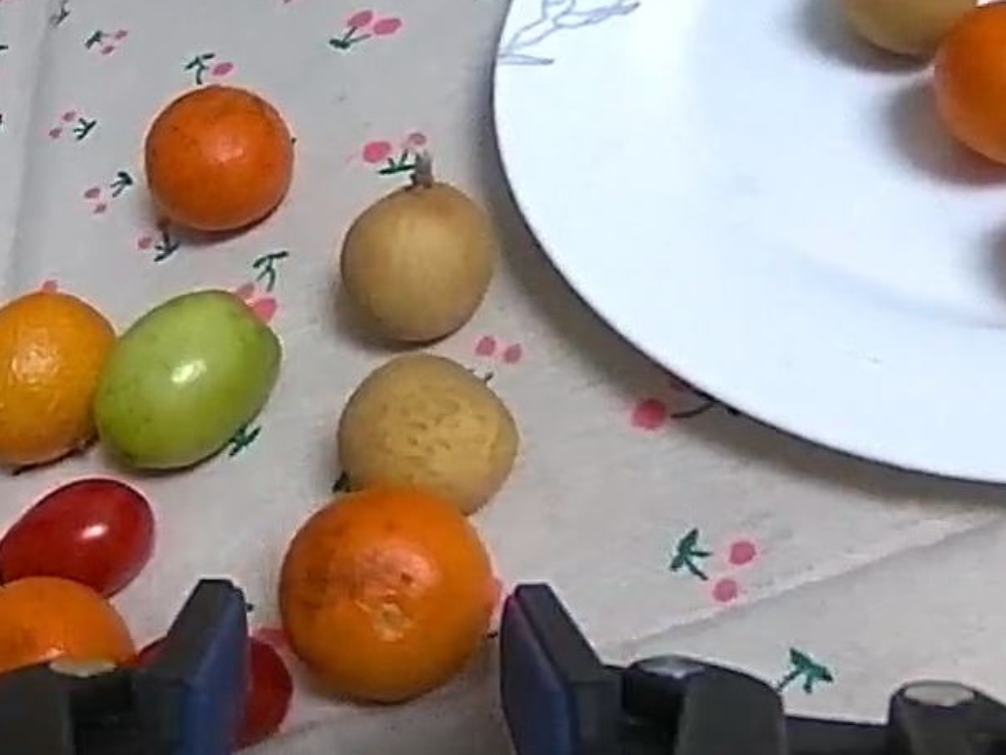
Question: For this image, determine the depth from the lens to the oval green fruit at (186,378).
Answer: 22.1 centimeters

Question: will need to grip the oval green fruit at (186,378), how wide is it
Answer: 3.7 centimeters

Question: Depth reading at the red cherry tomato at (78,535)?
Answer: 21.1 centimeters

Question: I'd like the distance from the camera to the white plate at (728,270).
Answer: 20.0 centimeters

